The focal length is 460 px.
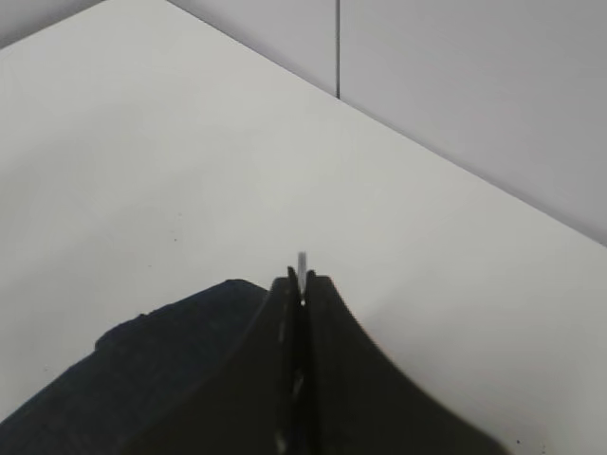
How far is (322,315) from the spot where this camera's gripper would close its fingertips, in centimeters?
2.7

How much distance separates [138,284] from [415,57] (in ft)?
0.963

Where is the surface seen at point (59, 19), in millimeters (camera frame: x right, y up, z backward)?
(-362, 280, -689)

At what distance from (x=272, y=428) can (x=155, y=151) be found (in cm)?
45.4

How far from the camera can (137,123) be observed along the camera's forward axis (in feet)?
1.672

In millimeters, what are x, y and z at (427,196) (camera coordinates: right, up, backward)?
(105, 12, -403)

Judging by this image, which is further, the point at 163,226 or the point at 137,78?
the point at 137,78

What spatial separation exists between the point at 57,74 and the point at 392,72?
426 mm

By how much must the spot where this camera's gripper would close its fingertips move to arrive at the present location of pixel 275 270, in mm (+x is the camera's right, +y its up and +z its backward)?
(-23, -23, -252)

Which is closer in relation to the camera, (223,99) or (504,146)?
(504,146)

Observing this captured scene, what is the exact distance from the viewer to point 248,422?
0.062 metres

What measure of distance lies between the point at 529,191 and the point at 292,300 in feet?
1.121

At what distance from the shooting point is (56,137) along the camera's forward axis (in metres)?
0.509

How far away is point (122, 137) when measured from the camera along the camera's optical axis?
49.8 cm

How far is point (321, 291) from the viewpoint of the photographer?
0.349ft

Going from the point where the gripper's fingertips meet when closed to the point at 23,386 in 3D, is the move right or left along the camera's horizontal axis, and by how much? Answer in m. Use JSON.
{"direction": "left", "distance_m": 0.202}

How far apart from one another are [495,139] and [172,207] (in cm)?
28.6

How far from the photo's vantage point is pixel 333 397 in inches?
2.72

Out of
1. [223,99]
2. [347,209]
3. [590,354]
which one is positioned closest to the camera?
[590,354]

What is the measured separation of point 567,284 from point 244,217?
258 mm

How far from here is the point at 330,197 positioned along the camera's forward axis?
41.5 cm

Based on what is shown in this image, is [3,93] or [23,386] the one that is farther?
[3,93]

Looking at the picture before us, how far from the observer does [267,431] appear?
0.196ft

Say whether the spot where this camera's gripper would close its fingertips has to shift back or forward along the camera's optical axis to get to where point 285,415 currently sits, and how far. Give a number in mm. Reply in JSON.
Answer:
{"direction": "back", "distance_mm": 57}

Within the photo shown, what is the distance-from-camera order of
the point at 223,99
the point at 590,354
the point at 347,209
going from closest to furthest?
the point at 590,354 → the point at 347,209 → the point at 223,99

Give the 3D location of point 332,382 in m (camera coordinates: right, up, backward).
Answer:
(0.004, -0.027, -0.073)

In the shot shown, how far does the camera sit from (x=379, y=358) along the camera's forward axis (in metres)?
0.081
